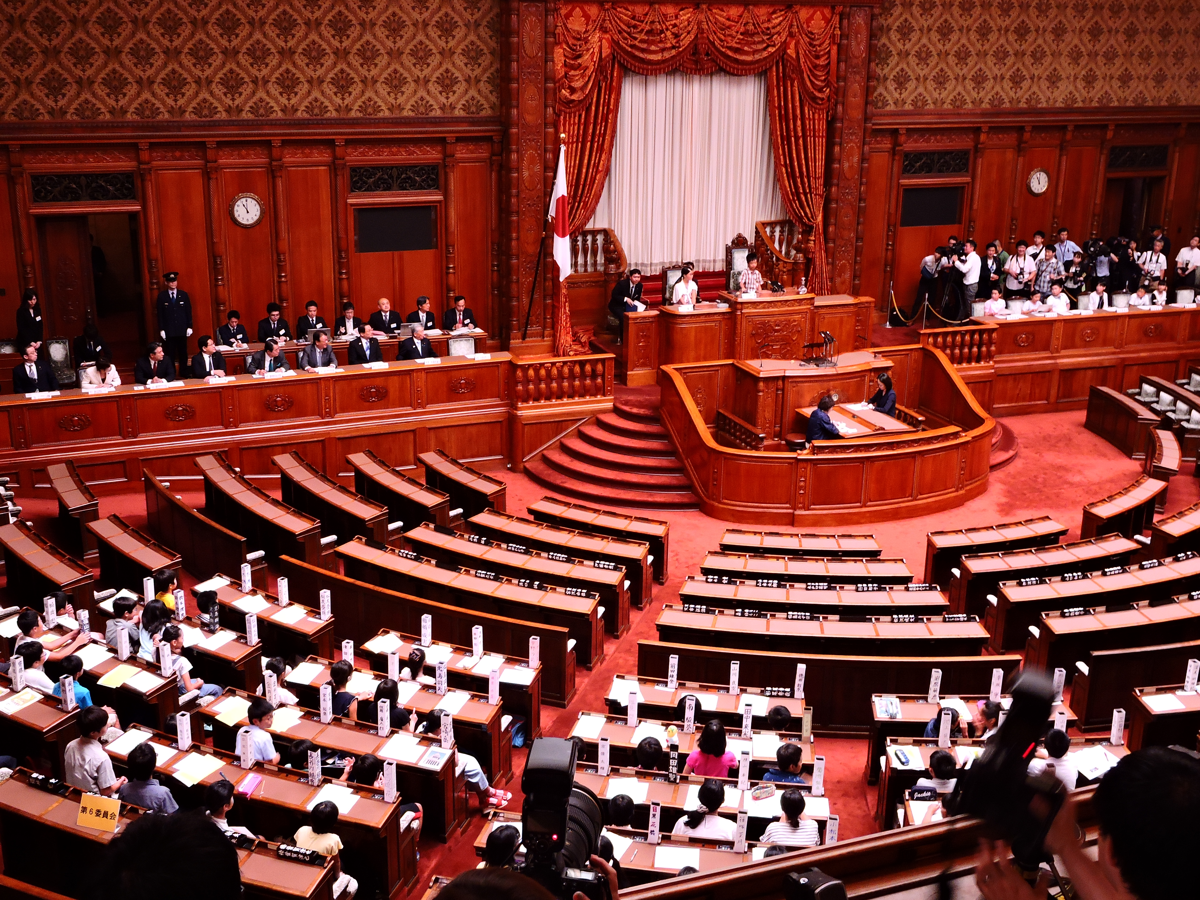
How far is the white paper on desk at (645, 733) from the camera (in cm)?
744.9
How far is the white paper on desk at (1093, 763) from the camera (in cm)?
685.9
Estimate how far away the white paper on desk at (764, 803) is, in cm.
655.5
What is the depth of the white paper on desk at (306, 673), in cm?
813.3
